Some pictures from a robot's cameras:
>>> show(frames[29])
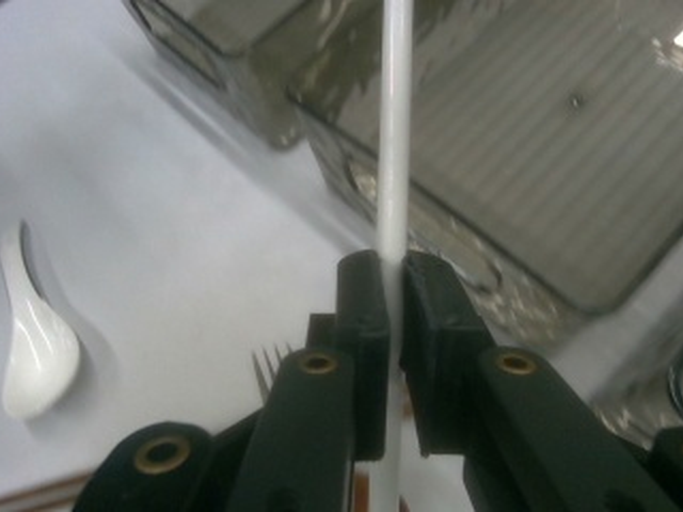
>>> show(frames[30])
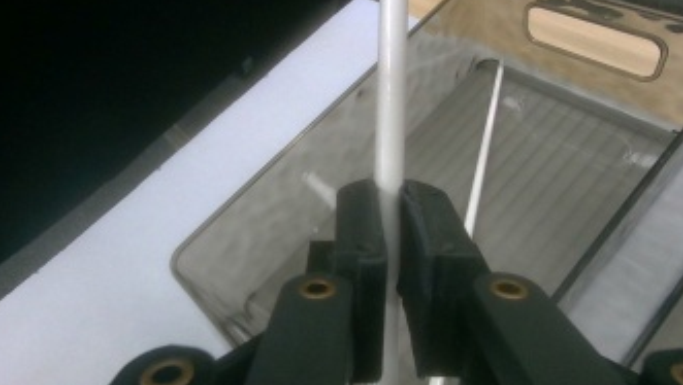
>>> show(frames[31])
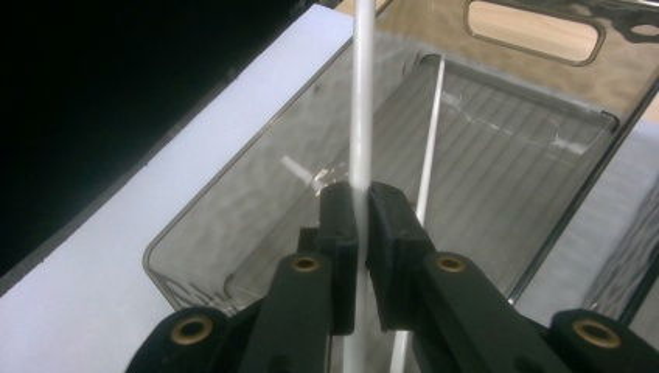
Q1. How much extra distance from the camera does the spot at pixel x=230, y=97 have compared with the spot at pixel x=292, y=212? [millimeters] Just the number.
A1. 85

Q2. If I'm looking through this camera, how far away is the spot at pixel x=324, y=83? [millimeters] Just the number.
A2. 216

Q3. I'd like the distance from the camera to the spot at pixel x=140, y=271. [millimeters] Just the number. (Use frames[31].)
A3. 269

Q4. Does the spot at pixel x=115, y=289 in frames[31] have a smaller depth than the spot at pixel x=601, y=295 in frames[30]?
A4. no

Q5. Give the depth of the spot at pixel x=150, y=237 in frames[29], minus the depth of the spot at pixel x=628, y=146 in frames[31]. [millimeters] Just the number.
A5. 64

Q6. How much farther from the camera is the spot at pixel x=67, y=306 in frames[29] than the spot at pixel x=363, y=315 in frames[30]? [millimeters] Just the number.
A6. 191

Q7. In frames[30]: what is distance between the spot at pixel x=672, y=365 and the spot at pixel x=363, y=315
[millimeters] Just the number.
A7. 41

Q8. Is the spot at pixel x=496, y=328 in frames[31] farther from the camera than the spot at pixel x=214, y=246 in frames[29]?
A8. no

